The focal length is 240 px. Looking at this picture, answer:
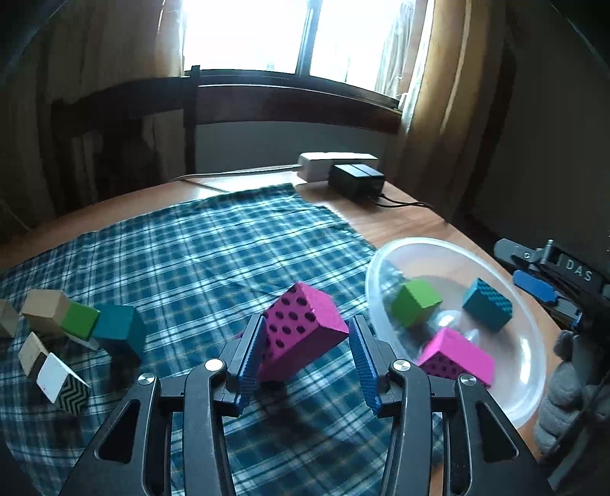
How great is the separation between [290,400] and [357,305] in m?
0.103

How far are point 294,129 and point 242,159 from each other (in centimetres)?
19.0

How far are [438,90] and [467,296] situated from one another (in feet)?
3.023

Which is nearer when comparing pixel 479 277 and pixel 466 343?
pixel 466 343

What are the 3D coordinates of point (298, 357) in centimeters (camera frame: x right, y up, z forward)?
(-0.3, -4.8, 10.8)

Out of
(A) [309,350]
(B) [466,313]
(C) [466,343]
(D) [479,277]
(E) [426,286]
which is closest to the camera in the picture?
(A) [309,350]

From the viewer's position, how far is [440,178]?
102.3cm

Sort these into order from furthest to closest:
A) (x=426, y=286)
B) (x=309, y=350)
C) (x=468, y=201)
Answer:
(x=468, y=201), (x=426, y=286), (x=309, y=350)

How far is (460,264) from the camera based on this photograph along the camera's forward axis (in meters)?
0.248

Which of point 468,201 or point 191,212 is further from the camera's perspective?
point 468,201

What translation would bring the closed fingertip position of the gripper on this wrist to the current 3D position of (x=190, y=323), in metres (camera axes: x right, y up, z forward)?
(-0.087, -0.015, 0.029)

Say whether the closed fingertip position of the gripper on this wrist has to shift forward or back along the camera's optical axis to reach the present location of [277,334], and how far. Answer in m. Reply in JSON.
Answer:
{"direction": "back", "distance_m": 0.024}

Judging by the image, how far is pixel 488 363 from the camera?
0.126m

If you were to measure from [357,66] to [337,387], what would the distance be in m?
1.079

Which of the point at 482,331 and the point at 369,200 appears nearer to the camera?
the point at 482,331

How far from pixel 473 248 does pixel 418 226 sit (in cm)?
11.6

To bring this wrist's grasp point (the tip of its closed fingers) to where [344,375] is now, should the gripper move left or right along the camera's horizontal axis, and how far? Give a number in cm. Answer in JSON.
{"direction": "right", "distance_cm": 2.7}

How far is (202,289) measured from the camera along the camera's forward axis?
18.7 cm

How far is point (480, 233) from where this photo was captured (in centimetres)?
202.3

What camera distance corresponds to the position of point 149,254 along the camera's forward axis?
0.205 meters

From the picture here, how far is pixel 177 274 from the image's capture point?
0.633 ft

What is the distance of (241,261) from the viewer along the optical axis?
0.220m

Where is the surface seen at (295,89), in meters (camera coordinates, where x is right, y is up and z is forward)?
(-0.030, 0.512, 0.573)

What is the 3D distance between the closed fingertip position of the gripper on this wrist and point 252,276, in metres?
0.093

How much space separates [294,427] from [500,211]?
9.357 feet

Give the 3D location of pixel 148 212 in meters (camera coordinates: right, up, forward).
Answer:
(-0.214, 0.063, 0.265)

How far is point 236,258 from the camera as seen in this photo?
222mm
